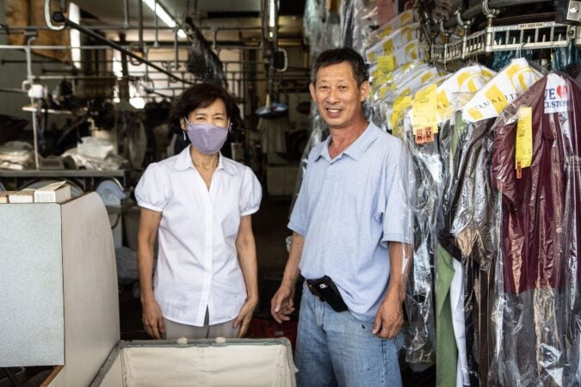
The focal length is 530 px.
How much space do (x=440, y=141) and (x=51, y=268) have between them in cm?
127

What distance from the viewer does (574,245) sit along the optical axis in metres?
1.50

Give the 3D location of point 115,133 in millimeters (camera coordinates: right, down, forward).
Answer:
(-2787, -954, 8406)

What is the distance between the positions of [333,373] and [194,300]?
2.00ft

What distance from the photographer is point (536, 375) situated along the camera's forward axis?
1.56m

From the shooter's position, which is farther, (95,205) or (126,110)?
(126,110)

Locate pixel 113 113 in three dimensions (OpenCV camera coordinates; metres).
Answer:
(-2.77, -1.24, 8.23)

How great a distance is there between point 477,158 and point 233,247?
101 centimetres

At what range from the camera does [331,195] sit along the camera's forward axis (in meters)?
1.85

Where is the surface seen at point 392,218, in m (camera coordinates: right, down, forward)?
(0.34, 0.08, 1.73)

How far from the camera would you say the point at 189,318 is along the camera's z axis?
2.03 m

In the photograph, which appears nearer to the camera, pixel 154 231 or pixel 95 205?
pixel 95 205

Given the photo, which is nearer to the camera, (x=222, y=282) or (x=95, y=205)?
(x=95, y=205)

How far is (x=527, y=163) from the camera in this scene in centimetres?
147

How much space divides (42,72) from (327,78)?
8.56 m

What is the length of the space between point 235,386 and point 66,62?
6.80m

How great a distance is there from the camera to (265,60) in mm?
6453

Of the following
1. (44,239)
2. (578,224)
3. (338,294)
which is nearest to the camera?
(44,239)

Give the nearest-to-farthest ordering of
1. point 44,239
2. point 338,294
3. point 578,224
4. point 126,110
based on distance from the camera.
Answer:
point 44,239
point 578,224
point 338,294
point 126,110

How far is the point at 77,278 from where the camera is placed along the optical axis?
4.56 ft

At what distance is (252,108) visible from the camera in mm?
13648

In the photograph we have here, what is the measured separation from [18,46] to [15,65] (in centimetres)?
406

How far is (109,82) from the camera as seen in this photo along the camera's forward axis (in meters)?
7.97
